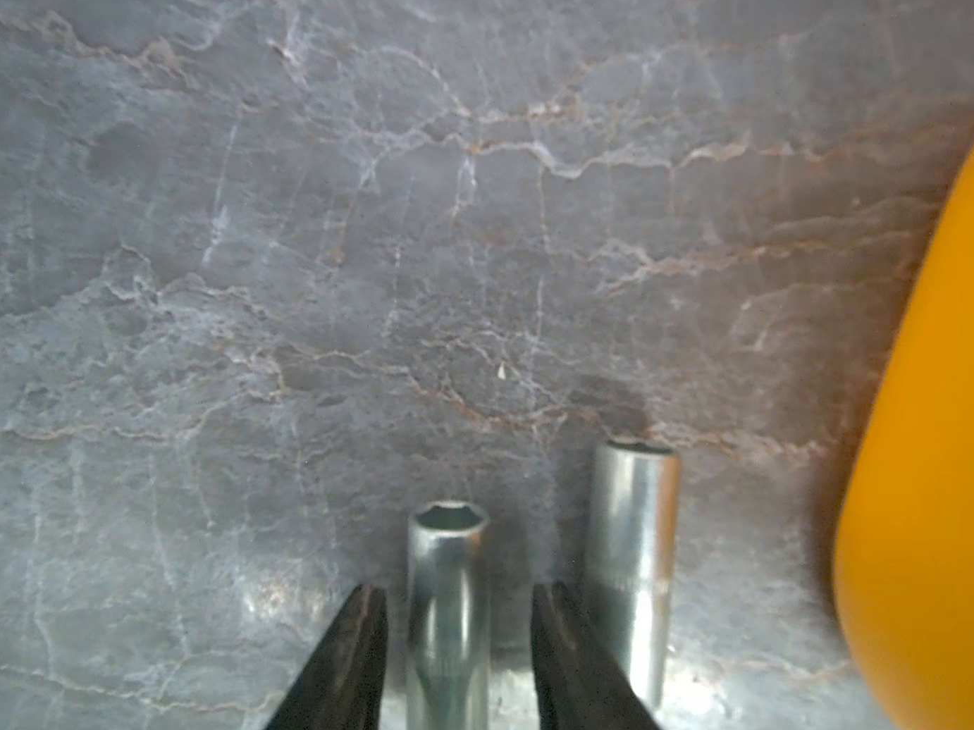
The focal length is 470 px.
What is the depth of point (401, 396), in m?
0.10
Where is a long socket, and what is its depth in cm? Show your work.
Position in the image: (449, 572)
Edge pixels: (407, 627), (489, 627)
Span in the image = 489 − 407 = 82 px
True span ≈ 1.6 cm
Depth = focal length × true span ÷ span in the image = 470 × 1.6 ÷ 82 = 9.2 cm
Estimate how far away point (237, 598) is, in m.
0.10
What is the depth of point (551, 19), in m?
0.10
